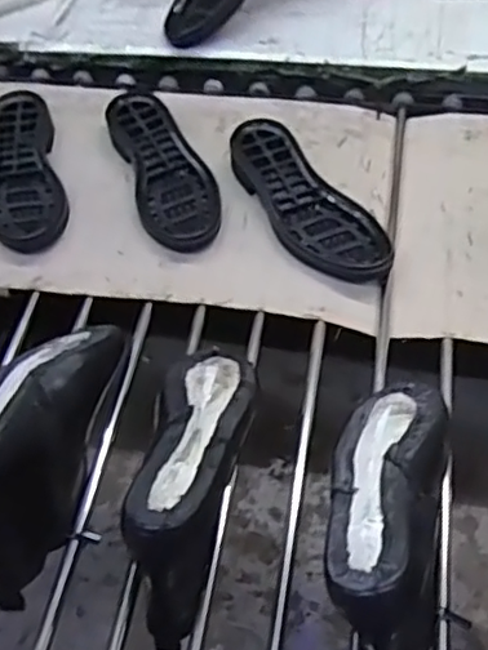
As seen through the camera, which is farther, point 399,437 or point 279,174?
point 279,174

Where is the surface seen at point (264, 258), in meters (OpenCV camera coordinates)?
(0.020, -0.063, 0.780)

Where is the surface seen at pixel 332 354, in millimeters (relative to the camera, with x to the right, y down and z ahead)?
(99, 37, 846)

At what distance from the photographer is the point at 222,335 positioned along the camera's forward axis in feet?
2.382

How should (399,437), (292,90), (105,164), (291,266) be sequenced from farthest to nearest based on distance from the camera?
(292,90) > (105,164) > (291,266) > (399,437)

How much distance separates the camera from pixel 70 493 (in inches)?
23.67

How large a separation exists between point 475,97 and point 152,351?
51.5 cm

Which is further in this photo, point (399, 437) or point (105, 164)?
point (105, 164)

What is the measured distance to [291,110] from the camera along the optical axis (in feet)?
3.139

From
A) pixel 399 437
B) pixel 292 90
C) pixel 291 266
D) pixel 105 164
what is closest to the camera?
pixel 399 437

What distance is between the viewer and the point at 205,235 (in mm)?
810

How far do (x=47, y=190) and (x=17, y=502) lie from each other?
42.9 cm

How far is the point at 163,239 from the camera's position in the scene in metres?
0.812

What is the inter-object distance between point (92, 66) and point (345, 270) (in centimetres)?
48.0

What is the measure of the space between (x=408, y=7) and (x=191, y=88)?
31.1cm

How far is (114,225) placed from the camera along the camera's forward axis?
831mm

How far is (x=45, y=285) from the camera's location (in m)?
0.785

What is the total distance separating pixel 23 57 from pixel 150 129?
0.898 ft

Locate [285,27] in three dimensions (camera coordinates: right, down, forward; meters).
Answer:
(0.051, -0.359, 0.990)

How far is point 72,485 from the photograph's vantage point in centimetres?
60.8

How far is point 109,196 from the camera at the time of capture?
854 millimetres

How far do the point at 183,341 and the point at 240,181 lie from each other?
213 mm
